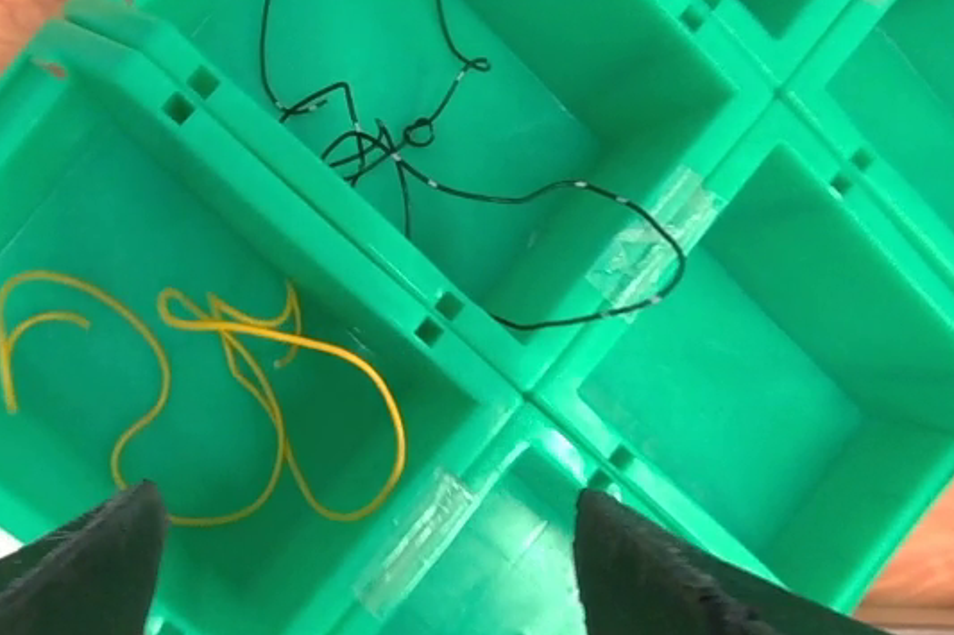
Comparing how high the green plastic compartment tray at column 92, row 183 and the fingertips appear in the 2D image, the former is higher.
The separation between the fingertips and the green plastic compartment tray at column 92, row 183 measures 18 cm.
